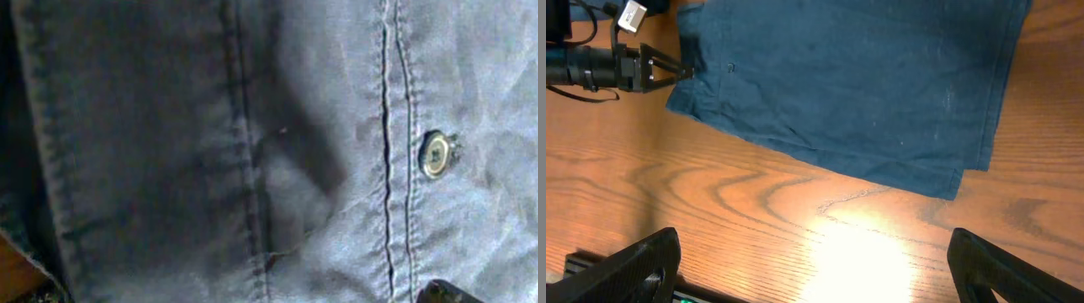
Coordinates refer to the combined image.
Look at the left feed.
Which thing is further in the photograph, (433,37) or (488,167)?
(488,167)

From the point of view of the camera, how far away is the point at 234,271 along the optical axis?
0.320 ft

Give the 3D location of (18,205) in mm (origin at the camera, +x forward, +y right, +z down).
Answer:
(78, -48, 10)

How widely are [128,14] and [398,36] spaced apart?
0.080m

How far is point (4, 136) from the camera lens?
0.244 feet

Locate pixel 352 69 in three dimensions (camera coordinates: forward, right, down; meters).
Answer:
(0.112, 0.022, -0.021)

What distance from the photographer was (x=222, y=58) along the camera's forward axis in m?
0.087

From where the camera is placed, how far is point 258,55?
3.59 inches

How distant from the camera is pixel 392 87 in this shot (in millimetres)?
125

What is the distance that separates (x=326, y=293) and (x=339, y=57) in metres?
0.063

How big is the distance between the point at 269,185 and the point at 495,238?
0.425ft

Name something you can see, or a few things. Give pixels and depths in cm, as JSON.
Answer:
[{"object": "blue shorts", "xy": [283, 112], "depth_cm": 9.9}]

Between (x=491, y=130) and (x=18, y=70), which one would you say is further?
(x=491, y=130)

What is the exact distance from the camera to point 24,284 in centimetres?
9.1

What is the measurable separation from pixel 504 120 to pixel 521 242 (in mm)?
58

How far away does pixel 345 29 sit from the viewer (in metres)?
0.107

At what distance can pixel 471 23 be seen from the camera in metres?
0.153

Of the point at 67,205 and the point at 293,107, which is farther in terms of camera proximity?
the point at 293,107
